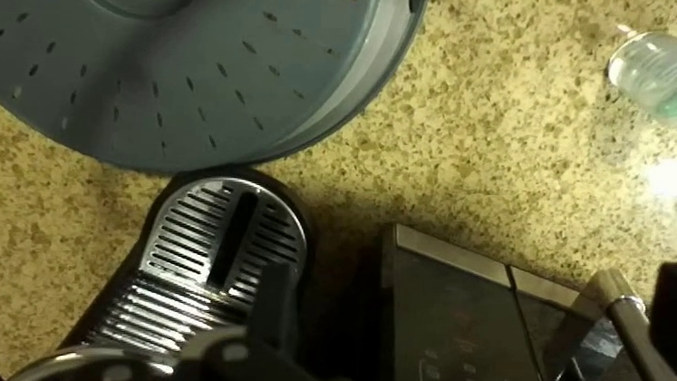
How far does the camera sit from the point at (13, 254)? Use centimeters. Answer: 44.9 cm
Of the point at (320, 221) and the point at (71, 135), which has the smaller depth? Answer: the point at (71, 135)
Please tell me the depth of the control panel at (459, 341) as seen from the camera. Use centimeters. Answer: 30.5 cm
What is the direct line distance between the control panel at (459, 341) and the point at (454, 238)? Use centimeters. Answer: 12.4 cm
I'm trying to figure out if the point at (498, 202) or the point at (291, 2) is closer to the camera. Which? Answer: the point at (291, 2)
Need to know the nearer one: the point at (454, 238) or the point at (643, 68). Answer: the point at (643, 68)
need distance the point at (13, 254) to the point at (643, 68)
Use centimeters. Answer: 40.1 cm
